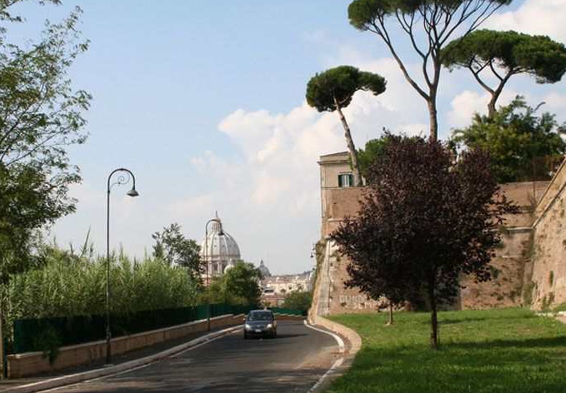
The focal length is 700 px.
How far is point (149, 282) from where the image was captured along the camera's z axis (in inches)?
1222

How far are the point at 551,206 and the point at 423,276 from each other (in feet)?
52.4

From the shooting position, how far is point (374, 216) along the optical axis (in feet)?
62.1

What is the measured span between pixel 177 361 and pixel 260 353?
9.68 ft

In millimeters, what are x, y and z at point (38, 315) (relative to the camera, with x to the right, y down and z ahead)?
(-7491, 3672, 21453)

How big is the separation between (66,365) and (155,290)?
35.3 feet

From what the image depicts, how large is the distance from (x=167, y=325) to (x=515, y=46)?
31.4 metres

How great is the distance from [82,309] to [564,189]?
1964 centimetres

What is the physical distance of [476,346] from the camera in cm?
1856

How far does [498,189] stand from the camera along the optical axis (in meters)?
19.2

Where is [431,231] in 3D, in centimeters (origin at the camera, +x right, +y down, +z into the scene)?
(387, 90, 1808)

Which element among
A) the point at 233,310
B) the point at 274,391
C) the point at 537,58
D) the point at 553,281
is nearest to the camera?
the point at 274,391

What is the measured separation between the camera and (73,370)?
2013cm

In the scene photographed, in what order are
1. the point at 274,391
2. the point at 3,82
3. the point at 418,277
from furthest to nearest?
the point at 418,277 → the point at 3,82 → the point at 274,391

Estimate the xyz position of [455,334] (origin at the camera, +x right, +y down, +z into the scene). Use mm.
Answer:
(5793, 4631, 23247)

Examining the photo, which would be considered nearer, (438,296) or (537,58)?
(438,296)

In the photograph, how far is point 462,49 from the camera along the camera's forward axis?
49.8 m

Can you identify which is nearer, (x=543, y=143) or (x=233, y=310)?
(x=543, y=143)

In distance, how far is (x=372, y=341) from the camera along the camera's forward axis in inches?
885

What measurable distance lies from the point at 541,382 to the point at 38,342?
14094 millimetres

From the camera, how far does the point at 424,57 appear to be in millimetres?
47542

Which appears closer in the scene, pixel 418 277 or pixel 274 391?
pixel 274 391

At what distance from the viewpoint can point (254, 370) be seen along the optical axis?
58.6 ft
